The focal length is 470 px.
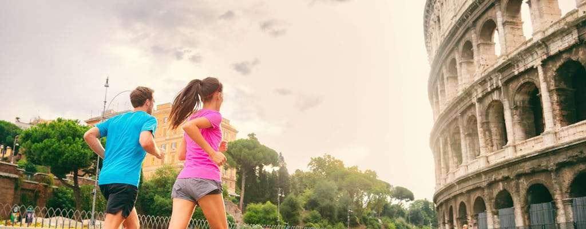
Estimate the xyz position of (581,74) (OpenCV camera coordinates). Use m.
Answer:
(10.11, -1.40, 16.50)

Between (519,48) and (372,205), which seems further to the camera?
(372,205)

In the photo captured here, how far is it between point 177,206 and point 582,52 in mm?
15527

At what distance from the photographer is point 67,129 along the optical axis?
3447cm

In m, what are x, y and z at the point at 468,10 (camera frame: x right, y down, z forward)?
(8.07, -4.78, 21.64)

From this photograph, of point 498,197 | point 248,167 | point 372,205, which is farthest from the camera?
point 372,205

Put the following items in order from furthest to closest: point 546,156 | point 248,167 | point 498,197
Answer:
point 248,167, point 498,197, point 546,156

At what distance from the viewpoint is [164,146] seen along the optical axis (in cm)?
5597

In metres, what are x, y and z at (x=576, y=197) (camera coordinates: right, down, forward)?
(9.19, 2.68, 15.24)

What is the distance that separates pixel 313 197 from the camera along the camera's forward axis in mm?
54156

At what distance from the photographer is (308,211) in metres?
53.8

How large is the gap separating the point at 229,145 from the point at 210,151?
4808 centimetres

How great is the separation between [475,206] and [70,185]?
27493 millimetres

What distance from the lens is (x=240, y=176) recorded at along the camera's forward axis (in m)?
53.4

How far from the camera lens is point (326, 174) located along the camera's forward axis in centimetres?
7000

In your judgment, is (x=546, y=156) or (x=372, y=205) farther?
(x=372, y=205)

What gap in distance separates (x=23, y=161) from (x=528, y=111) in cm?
4410

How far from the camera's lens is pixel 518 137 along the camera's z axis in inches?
702

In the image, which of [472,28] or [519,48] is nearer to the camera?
[519,48]

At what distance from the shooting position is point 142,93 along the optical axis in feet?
14.8

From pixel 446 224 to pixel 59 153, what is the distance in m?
26.1

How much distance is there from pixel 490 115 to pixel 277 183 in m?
34.6

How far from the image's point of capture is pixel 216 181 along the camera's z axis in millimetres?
3727
